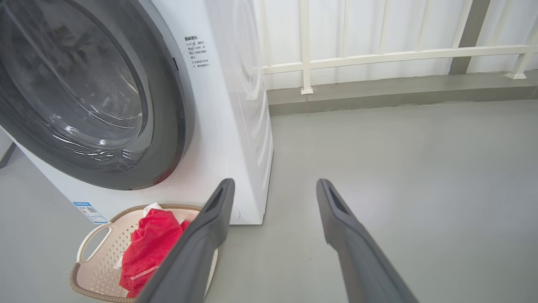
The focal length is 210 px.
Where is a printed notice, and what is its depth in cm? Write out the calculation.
Pixel: (85, 206)
Edge pixels: (79, 202), (102, 223)
Size in the image = √((102 − 79)² + (223 − 202)²) = 31 px
Real size ≈ 10.6 cm
Distance = focal length × real size ÷ size in the image = 210 × 10.6 ÷ 31 = 71.8 cm
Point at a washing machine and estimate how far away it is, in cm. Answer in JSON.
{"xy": [135, 110], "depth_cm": 45.5}
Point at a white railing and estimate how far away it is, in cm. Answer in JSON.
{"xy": [286, 67], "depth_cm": 125.9}
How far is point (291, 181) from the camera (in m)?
0.817
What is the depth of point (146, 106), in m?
0.380
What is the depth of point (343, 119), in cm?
116.4
